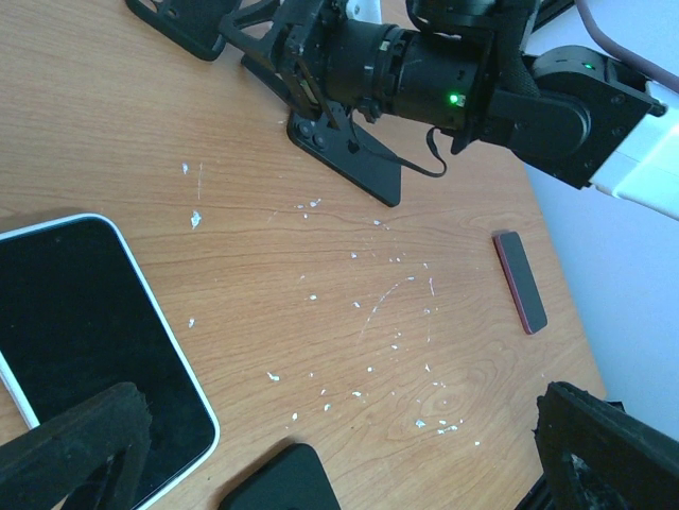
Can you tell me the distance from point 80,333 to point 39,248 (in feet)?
0.154

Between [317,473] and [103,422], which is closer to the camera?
[103,422]

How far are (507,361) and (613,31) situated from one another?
24.43 inches

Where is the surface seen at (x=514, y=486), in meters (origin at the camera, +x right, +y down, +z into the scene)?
(0.192, 0.247, 0.443)

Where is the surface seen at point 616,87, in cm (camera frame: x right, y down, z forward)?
(14.7, -8.8, 21.4)

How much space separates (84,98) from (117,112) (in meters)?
0.019

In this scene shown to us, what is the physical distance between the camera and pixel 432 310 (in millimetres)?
439

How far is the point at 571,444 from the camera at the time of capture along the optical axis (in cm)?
8.0

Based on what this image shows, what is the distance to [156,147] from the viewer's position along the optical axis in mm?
281

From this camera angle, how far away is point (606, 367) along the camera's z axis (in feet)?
2.427

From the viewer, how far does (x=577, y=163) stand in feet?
0.787

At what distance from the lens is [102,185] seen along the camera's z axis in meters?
0.248

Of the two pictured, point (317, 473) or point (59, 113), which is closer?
point (59, 113)

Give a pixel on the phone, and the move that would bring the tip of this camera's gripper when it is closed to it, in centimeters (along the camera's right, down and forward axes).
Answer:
(85, 329), offset (-12.9, 0.3, 11.4)

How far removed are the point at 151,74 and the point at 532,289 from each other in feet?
1.836

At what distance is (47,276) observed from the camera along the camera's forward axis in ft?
0.673

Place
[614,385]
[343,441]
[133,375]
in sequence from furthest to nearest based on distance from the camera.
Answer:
[614,385]
[343,441]
[133,375]

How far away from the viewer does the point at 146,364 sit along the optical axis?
22.4 centimetres
